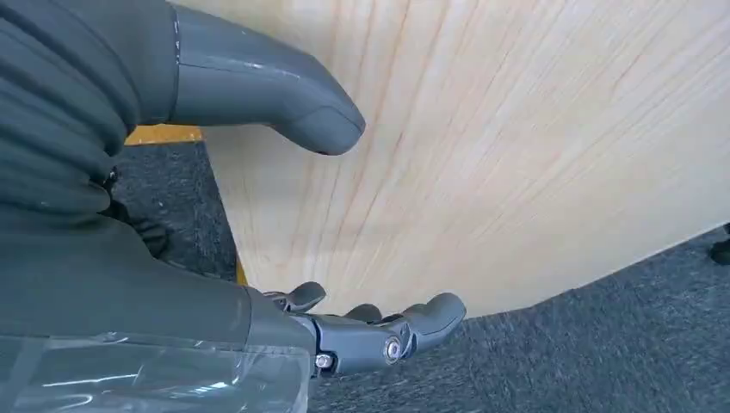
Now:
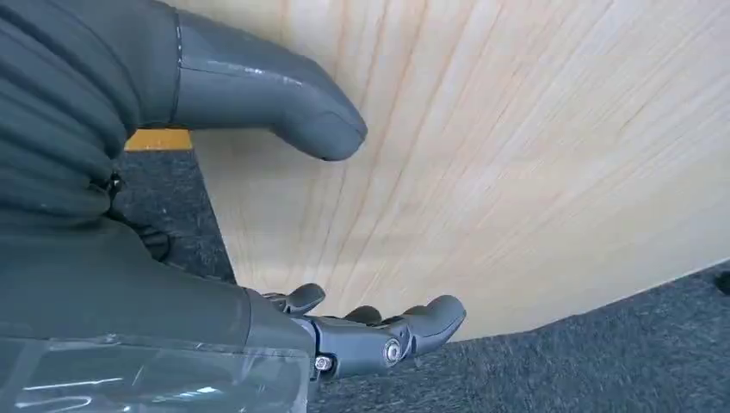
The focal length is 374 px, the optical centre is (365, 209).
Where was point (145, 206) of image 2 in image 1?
[142, 200]
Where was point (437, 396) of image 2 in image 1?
[441, 374]
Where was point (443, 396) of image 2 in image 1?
[447, 374]
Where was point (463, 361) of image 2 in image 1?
[465, 340]
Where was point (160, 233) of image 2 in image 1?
[157, 227]
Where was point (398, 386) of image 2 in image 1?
[402, 366]
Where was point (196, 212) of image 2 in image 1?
[193, 204]
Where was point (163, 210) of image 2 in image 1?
[160, 203]
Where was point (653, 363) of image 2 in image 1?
[650, 333]
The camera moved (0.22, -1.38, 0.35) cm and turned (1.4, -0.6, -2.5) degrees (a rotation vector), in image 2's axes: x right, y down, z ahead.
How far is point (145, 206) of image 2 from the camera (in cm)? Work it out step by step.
In image 1: (142, 200)
Lens distortion: small
Corrected for the turn = (142, 200) rotated by (-1.4, 0.6, 2.5) degrees = (148, 200)
Shift in y = 200 - 206 = -6 px, too small to triangulate
Depth ≈ 75.8 cm
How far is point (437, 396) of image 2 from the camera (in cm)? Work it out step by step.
In image 1: (441, 374)
Lens distortion: small
Corrected for the turn = (441, 374) rotated by (-1.4, 0.6, 2.5) degrees = (438, 389)
Shift in y = 389 - 396 = -7 px, too small to triangulate
Depth ≈ 79.9 cm
